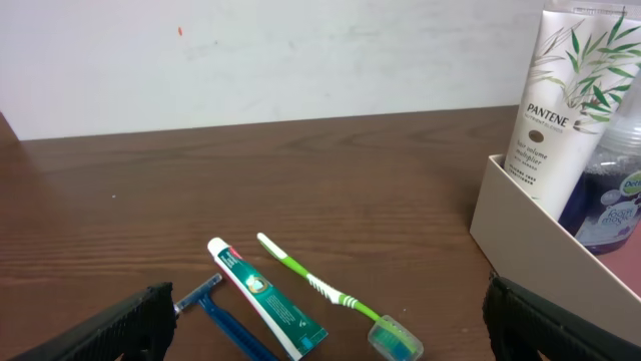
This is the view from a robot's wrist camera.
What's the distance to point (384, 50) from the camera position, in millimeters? 545mm
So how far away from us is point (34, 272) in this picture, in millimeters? 331mm
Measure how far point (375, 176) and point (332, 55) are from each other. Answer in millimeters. 238mm
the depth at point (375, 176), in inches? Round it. 17in
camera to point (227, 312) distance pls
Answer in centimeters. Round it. 28cm
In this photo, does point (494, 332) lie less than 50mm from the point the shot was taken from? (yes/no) No
